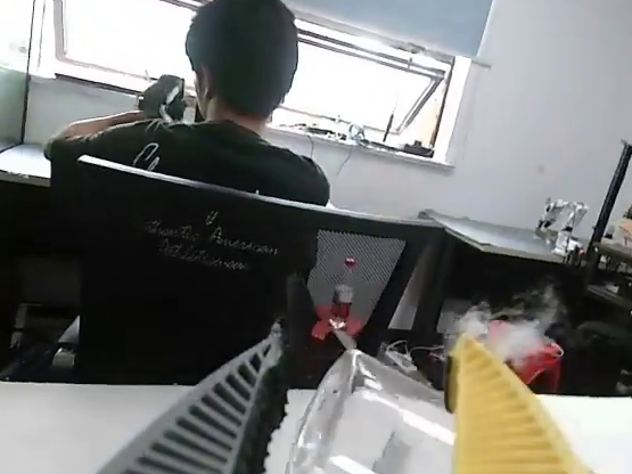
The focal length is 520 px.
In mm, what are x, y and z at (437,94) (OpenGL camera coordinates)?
(516, 606, -2183)

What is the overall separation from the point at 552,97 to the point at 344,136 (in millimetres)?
941

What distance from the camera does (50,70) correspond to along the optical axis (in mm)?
1829

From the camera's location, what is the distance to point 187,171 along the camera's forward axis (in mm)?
700

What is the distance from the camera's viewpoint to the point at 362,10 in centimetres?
192.3

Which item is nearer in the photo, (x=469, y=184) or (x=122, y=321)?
(x=122, y=321)

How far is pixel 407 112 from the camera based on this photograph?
7.161ft

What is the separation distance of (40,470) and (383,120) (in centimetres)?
198.6

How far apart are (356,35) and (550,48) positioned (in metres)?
0.844

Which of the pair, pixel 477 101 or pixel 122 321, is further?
pixel 477 101

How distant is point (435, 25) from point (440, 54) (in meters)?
0.131

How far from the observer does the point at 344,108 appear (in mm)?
2128

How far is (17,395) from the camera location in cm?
42.5

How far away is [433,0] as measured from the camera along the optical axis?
1962 mm

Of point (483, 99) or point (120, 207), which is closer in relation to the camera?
point (120, 207)

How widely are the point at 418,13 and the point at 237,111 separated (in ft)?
4.764

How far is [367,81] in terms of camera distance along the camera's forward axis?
2109 mm

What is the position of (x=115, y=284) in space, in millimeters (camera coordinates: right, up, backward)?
(-240, -57, -621)

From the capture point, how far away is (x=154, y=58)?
191.7cm

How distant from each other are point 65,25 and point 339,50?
998 mm

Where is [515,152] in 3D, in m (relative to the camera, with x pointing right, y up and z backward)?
(0.885, 0.377, -2.293)
